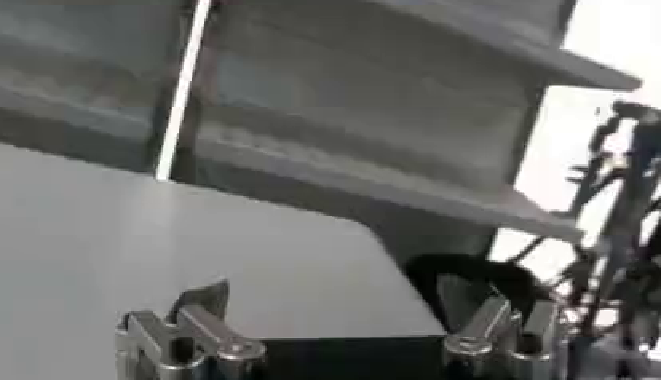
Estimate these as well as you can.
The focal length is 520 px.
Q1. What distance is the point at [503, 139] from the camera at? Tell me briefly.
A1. The point at [503, 139] is at a depth of 43.2 in.

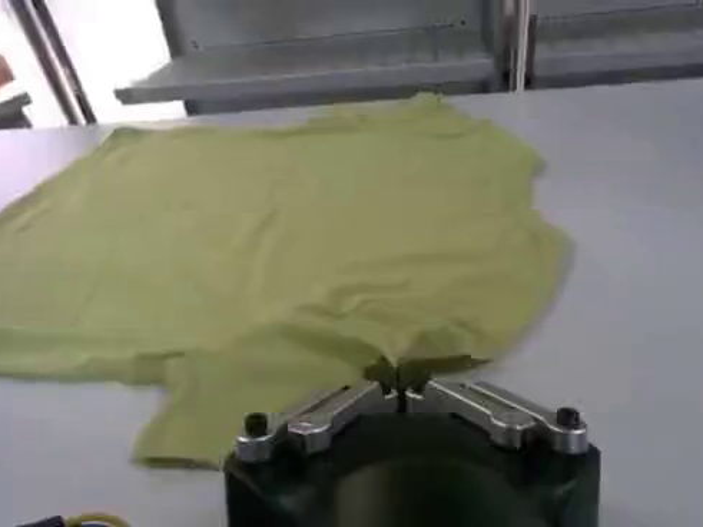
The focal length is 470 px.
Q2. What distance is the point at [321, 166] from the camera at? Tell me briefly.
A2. The point at [321, 166] is at a depth of 18.3 in.

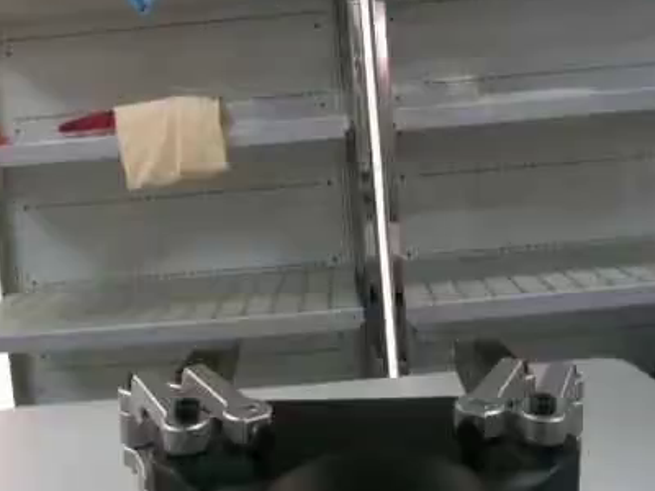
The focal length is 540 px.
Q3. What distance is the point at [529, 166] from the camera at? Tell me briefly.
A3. The point at [529, 166] is at a depth of 54.2 in.

